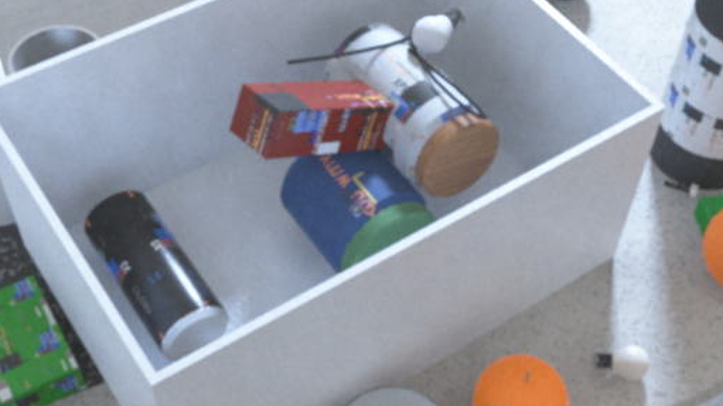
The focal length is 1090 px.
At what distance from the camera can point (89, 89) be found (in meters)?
0.771

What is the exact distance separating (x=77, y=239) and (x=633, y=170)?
1.394 ft

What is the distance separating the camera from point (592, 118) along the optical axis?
0.791 m

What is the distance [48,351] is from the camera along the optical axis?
2.492ft

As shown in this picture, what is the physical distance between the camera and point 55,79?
0.747 metres

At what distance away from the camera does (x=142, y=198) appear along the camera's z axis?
2.697ft

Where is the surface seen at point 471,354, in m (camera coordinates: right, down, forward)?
(0.081, 0.111, 0.799)

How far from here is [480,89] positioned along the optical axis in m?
0.910

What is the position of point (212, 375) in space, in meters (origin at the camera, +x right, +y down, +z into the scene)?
(-0.084, 0.097, 0.617)

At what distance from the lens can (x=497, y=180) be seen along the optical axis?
2.949 ft

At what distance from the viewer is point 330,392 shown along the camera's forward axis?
0.723 m

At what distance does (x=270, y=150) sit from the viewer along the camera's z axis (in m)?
0.726

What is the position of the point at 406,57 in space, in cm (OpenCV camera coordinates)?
(3.4, -10.9, 81.6)
